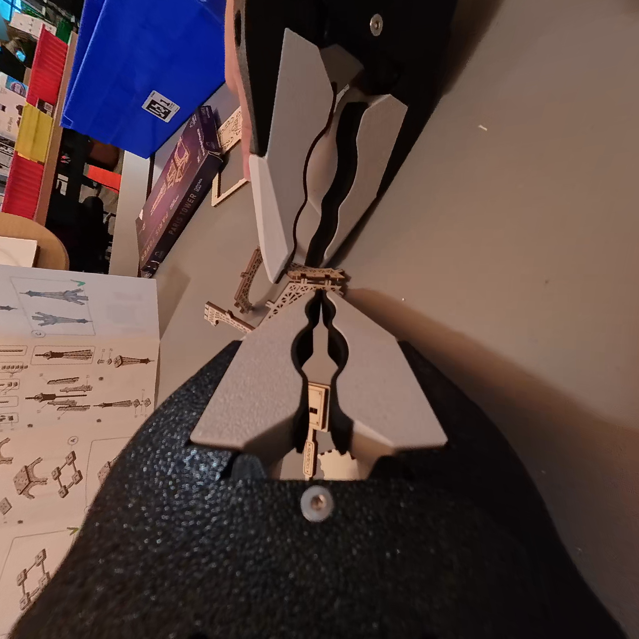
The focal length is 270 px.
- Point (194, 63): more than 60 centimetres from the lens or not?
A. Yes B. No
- B. No
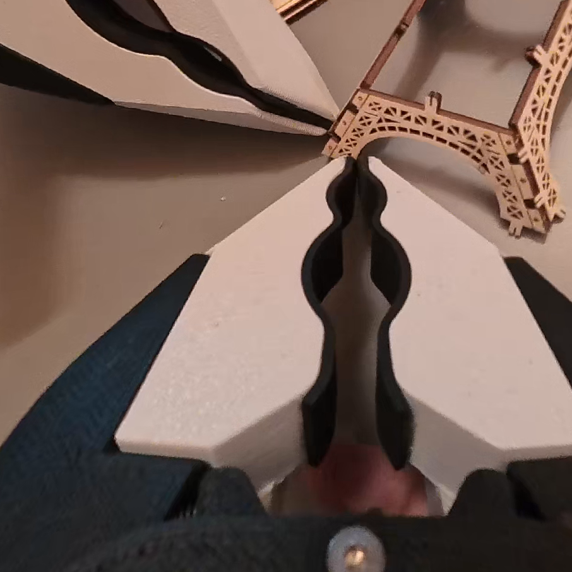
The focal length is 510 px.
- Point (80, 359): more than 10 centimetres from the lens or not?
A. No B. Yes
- A. No
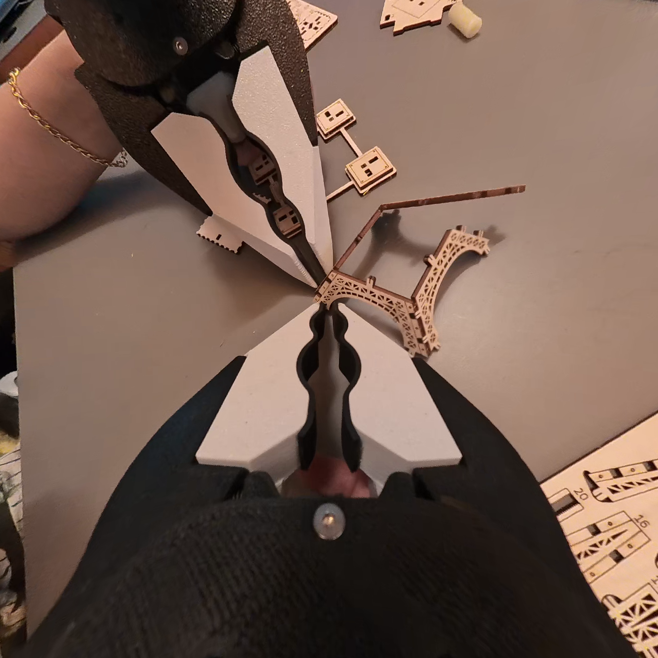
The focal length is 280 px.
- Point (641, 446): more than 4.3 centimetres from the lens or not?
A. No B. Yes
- B. Yes
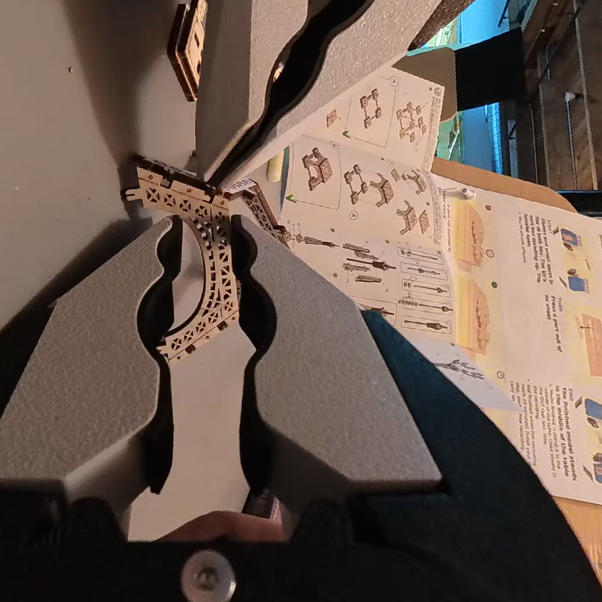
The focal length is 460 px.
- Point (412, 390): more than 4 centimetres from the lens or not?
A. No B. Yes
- B. Yes
